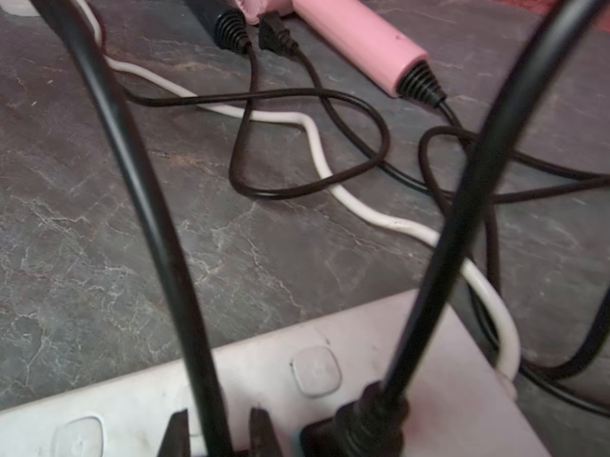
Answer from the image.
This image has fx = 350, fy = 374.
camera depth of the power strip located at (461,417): 5 in
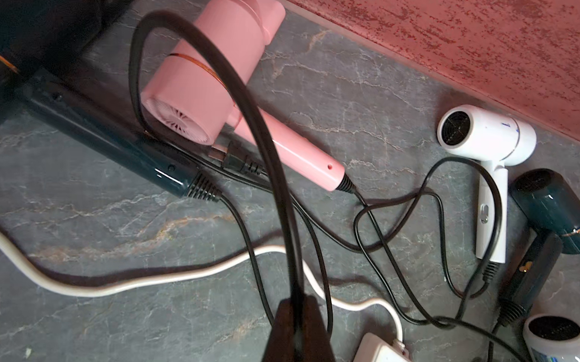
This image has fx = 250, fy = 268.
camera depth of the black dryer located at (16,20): 7 in
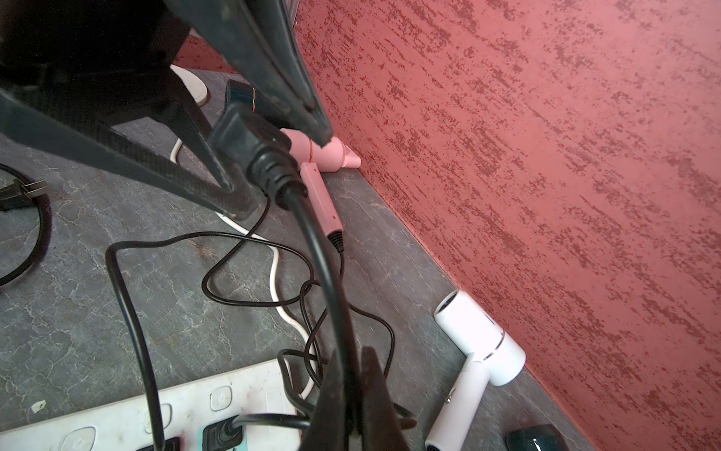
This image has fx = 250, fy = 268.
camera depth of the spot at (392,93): 20 in
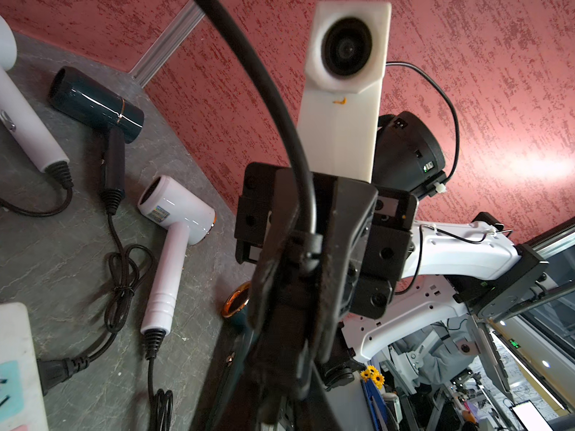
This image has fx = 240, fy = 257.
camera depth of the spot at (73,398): 8 in
